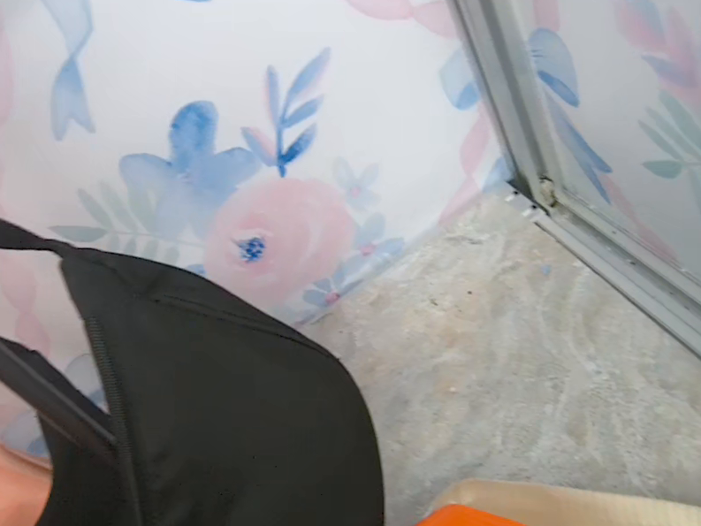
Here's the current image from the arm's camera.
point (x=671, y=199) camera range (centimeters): 45.1
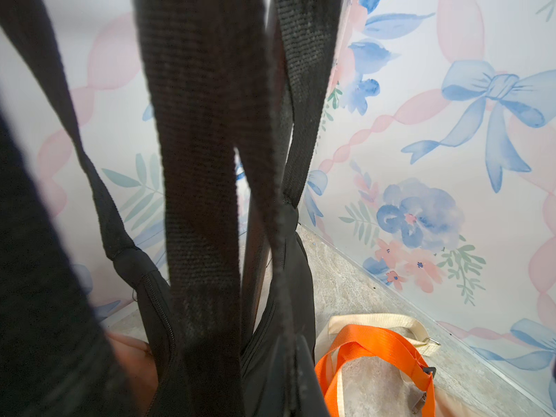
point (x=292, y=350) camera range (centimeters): 8.0
